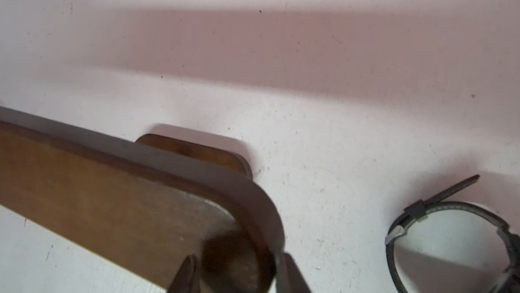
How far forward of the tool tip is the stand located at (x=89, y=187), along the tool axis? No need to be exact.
Something like 0.03 m.
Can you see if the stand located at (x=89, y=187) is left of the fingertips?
yes
